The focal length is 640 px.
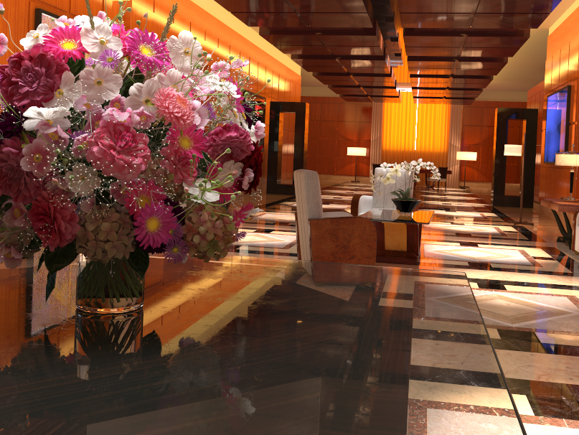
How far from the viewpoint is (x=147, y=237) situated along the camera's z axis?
45.6 inches

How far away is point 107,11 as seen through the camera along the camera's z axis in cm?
850

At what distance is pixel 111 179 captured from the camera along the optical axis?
3.88ft

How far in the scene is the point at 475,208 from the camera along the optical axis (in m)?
14.9

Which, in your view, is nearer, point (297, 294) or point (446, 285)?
point (297, 294)

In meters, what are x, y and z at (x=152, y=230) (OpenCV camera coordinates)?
(-0.25, 0.02, 1.17)

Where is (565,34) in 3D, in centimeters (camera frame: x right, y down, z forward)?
(542, -358, 1208)

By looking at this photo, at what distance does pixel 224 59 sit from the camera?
13.0m

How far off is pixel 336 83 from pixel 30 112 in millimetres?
18268

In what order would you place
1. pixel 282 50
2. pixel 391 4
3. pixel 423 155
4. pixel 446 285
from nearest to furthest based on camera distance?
pixel 446 285 → pixel 391 4 → pixel 282 50 → pixel 423 155

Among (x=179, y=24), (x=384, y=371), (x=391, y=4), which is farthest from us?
(x=391, y=4)

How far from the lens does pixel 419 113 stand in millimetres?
27286

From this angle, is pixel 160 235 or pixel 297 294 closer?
pixel 160 235

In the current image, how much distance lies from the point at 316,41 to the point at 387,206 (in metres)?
4.80

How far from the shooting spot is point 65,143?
1126 mm

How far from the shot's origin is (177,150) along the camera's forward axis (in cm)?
120

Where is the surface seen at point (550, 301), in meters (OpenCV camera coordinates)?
(2.10, 0.68, 5.10)

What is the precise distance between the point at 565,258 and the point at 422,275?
625cm

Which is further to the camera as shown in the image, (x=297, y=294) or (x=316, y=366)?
(x=297, y=294)

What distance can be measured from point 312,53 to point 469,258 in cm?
758

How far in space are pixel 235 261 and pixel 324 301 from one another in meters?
0.56

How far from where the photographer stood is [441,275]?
193 cm

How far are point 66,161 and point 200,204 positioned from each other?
0.27 metres
